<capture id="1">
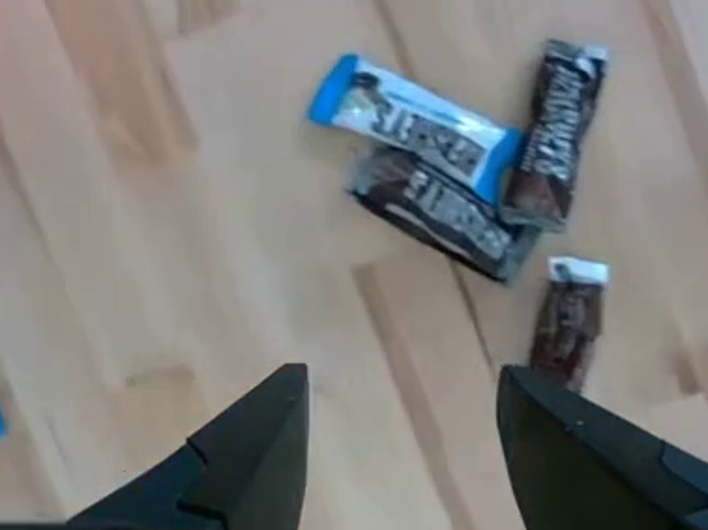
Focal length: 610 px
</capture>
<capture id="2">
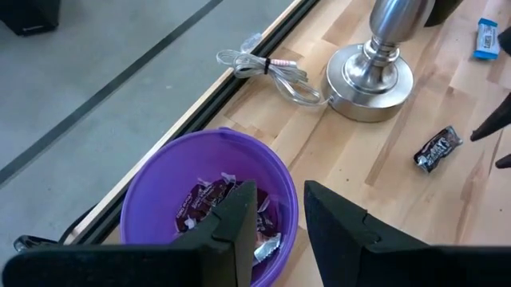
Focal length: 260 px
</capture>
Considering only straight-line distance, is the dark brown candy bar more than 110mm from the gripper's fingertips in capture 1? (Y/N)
Y
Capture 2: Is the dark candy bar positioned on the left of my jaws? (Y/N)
N
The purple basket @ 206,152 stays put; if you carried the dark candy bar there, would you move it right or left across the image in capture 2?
left
